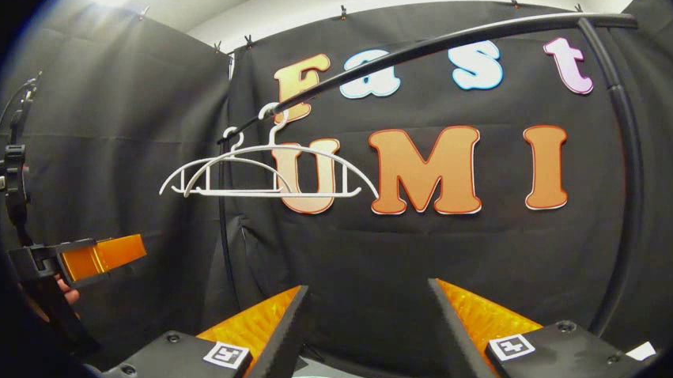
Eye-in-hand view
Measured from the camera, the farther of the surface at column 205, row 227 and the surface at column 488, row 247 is the surface at column 205, row 227.
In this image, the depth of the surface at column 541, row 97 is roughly 597 millimeters.
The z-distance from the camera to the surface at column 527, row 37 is 582 millimeters.
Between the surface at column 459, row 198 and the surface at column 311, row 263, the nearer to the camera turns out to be the surface at column 459, row 198.
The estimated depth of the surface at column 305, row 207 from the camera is 1048 millimeters.
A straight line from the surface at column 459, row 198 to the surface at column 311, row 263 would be 682 millimeters long.
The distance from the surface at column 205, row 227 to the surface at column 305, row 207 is 582 millimeters.
